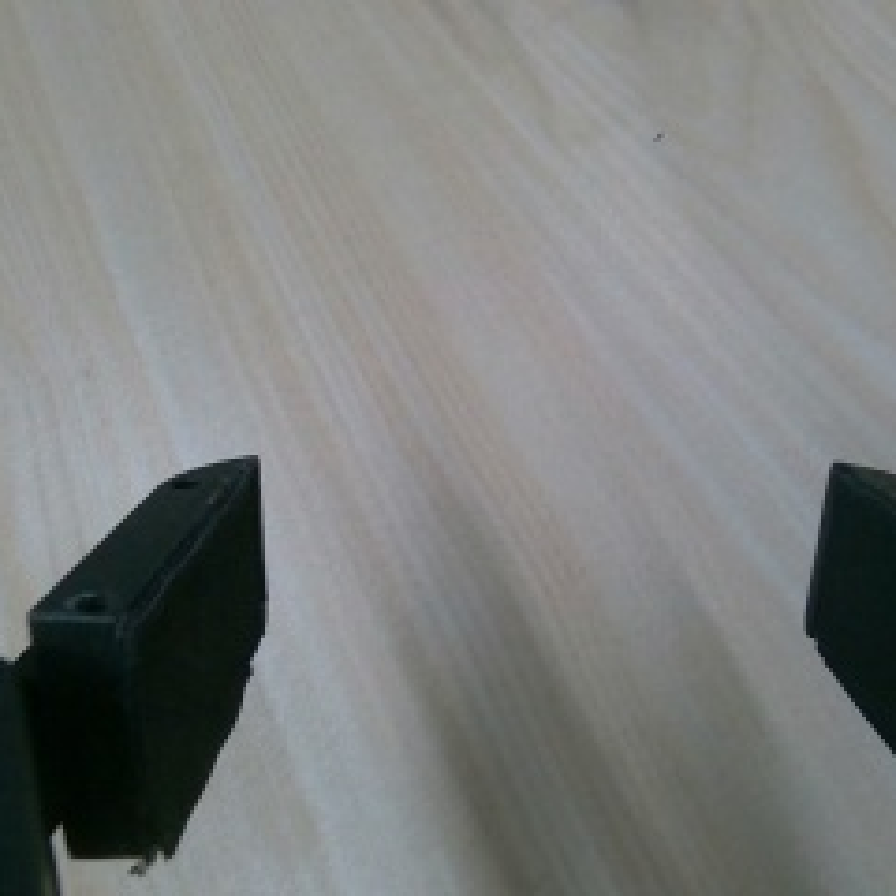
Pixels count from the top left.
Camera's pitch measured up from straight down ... 23°
